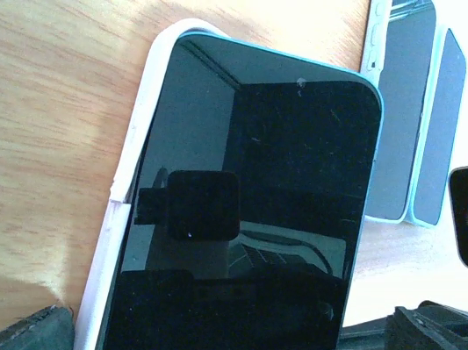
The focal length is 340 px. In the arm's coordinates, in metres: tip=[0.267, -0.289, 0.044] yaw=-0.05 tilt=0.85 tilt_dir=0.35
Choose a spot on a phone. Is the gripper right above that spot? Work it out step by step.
Phone: at (234, 258)
Spot straight below the gripper: (194, 312)
Offset right in the picture ≈ 0.012 m
Offset up in the picture ≈ 0.016 m
Picture right, in the arm's axes = (cos(yaw), sin(yaw)) = (cos(-0.05), sin(-0.05)) = (0.999, -0.050)
Picture up, in the arm's axes = (-sin(yaw), cos(yaw)) = (0.050, 0.999)
Move = offset right × picture right + offset up × picture up = 0.012 × (0.999, -0.050) + 0.016 × (0.050, 0.999) = (0.013, 0.015) m
Goal = tip + move = (0.267, -0.289) + (0.013, 0.015) = (0.280, -0.274) m
Length of the move = √(0.013² + 0.015²) = 0.01985 m
Lined up (within 0.02 m)? 0.01985 < 0.02, so yes
